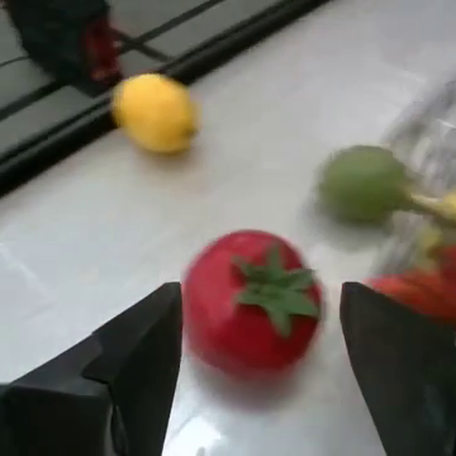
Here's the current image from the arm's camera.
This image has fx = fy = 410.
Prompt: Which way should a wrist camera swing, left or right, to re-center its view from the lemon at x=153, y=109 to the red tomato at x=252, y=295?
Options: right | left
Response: right

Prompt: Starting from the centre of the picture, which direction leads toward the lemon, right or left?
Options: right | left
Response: left

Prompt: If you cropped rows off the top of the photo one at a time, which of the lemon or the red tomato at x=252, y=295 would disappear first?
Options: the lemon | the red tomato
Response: the lemon

